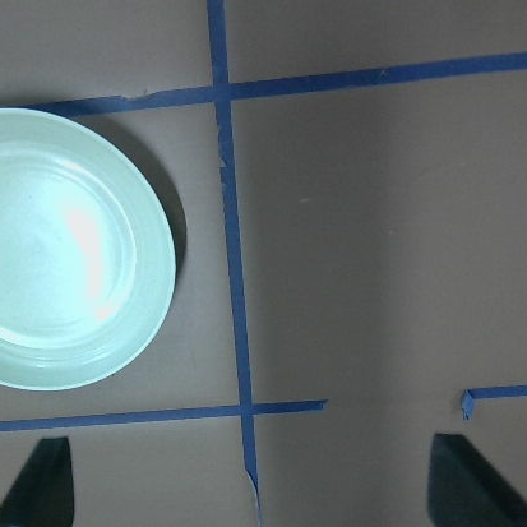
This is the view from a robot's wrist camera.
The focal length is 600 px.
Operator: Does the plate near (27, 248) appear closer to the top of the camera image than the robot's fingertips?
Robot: Yes.
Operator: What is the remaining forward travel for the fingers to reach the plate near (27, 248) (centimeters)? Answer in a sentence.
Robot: The along-axis distance from the fingertips to the plate near (27, 248) works out to 25.9 cm.
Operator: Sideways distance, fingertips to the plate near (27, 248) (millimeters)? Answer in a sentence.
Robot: Relative to the jaws, the side-to-side position of the plate near (27, 248) is 141 mm to the left.
